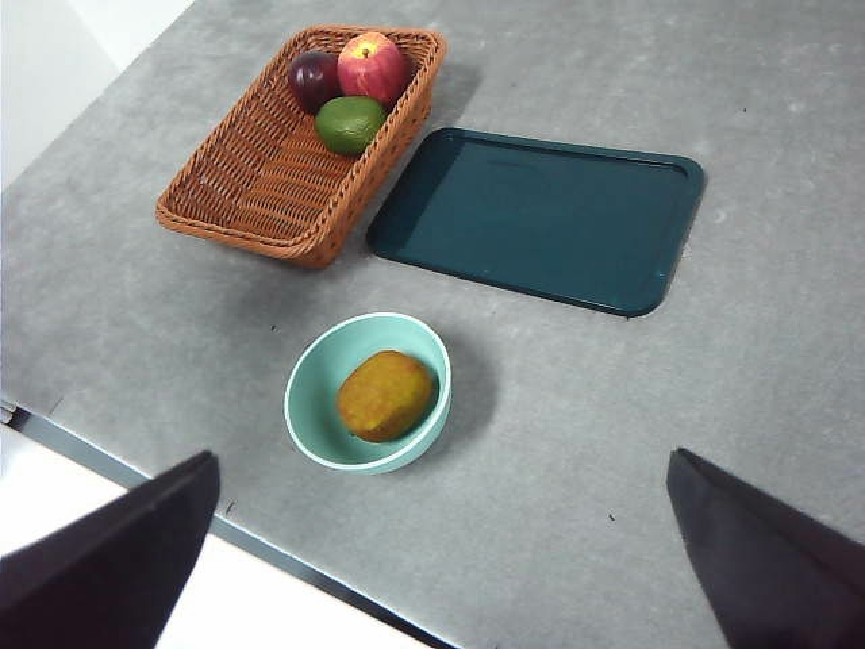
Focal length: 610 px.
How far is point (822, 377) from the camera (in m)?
0.402
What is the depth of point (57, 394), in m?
0.554
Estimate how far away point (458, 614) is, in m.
0.377
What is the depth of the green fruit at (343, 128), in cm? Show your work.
Real size ≈ 6.2 cm
Opposite edges: (328, 149), (367, 97)
Apparent size = sqrt((367 - 328)^2 + (149 - 97)^2) = 65 px
Depth = focal length * real size / apparent size = 610 * 6.2 / 65 = 58.2 cm
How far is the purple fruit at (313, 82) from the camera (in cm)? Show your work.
Real size ≈ 5.1 cm
Opposite edges: (290, 85), (337, 79)
Apparent size = sqrt((337 - 290)^2 + (85 - 79)^2) = 47 px
Depth = focal length * real size / apparent size = 610 * 5.1 / 47 = 66.2 cm
